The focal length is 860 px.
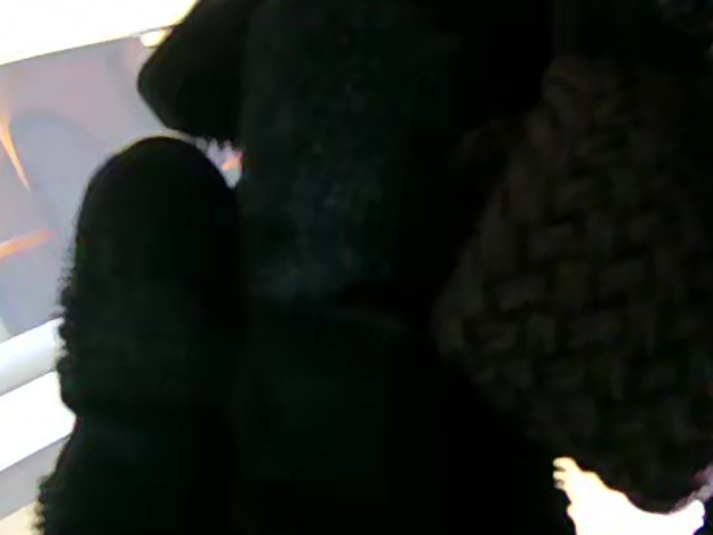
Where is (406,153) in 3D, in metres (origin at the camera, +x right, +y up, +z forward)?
(0.006, 0.012, 0.090)

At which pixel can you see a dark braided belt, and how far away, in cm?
[614, 291], 8.8 cm

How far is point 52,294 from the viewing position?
378 millimetres

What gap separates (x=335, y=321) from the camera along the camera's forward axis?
0.09 meters

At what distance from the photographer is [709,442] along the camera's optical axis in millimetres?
85

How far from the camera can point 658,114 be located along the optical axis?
0.09 metres

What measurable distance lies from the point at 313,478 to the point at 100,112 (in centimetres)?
34.3

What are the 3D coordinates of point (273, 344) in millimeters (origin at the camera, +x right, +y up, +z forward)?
(-8, -8, 91)

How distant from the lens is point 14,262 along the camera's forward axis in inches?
14.65

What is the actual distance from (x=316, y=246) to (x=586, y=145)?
0.101 feet

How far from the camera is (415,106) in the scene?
9.0cm

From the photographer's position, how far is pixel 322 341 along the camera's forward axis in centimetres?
9.0

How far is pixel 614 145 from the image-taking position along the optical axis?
0.09m
